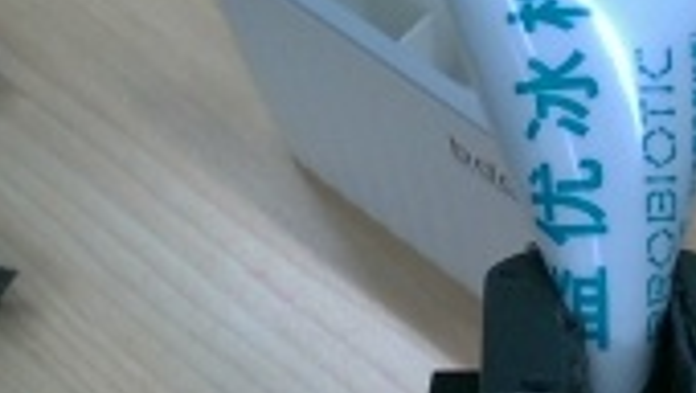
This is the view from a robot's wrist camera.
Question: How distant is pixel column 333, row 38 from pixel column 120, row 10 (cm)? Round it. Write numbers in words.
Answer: Nineteen centimetres

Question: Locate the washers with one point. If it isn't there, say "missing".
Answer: missing

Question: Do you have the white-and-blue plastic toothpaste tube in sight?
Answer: Yes

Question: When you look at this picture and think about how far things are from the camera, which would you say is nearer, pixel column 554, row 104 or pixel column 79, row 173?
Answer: Pixel column 554, row 104

